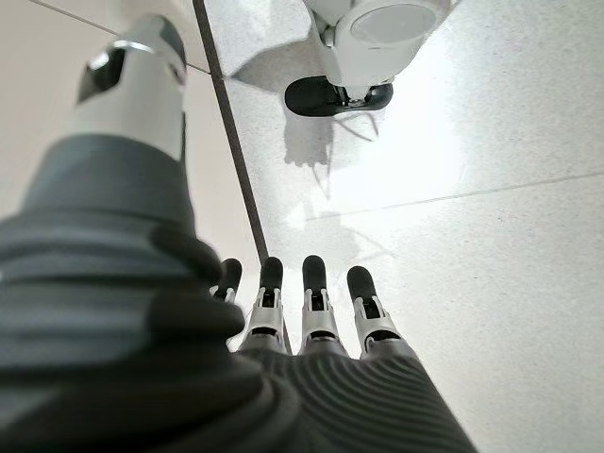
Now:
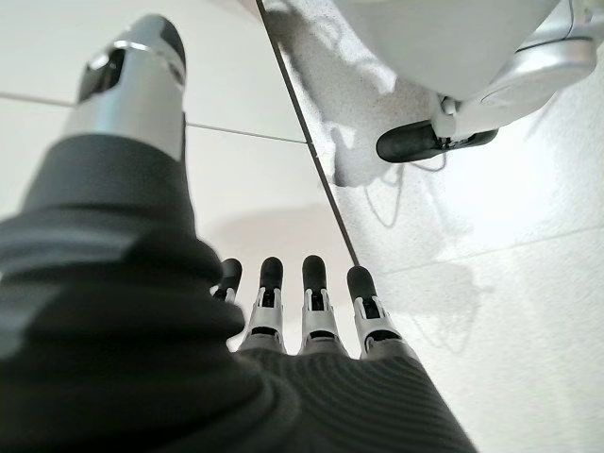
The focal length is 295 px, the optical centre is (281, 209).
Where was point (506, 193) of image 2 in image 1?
[387, 158]
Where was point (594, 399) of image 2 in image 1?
[424, 334]
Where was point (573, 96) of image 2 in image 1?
[455, 74]
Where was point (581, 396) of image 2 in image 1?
[415, 332]
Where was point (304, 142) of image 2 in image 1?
[207, 71]
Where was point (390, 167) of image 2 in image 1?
[297, 119]
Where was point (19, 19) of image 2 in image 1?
out of view
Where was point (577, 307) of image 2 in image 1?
[423, 260]
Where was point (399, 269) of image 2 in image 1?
[292, 220]
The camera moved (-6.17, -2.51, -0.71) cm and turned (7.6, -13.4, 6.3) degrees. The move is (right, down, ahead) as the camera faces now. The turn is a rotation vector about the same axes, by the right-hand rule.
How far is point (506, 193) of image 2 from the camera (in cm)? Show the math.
Same point in image 1: (387, 158)
Lens distortion: too large to triangulate
Depth by eye ≈ 50.5 cm
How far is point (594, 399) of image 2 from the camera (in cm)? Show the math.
Same point in image 1: (424, 334)
Lens distortion: too large to triangulate
Depth by eye ≈ 47.2 cm
